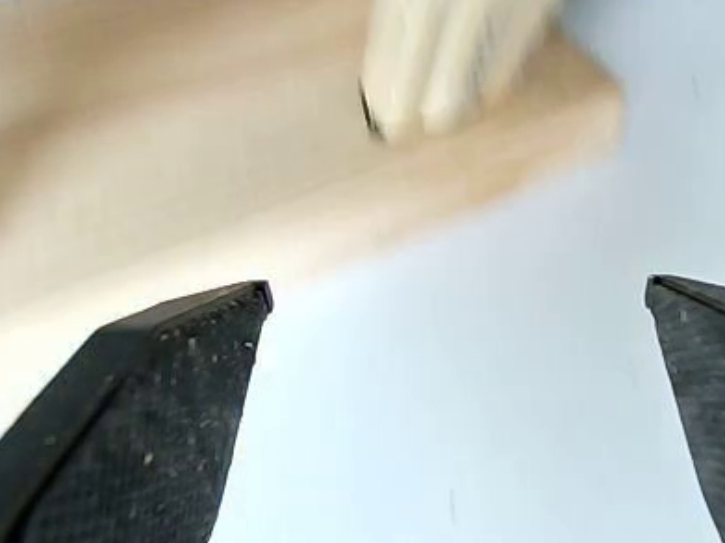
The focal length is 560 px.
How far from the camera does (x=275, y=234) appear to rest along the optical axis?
0.169m

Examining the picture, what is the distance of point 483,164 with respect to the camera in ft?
0.578

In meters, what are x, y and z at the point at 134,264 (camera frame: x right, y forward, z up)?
(-0.062, 0.166, 0.002)

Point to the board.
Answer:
[165,167]

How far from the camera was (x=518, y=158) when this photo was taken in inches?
7.03

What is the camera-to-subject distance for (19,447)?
6.1 centimetres

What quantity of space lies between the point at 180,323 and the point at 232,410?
20mm

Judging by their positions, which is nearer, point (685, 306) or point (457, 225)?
point (685, 306)

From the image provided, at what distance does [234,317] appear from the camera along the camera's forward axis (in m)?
0.091

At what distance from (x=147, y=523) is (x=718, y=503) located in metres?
0.073

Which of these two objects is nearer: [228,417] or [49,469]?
[49,469]

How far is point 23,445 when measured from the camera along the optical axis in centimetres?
6.1

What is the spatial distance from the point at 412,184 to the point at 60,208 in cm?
10.3

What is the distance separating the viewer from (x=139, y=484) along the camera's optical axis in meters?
0.067

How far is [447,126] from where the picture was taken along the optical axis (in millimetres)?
178

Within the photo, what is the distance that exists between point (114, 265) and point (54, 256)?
0.017 metres

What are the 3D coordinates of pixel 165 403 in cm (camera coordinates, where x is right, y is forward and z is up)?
(-2.3, 7.2, -1.6)
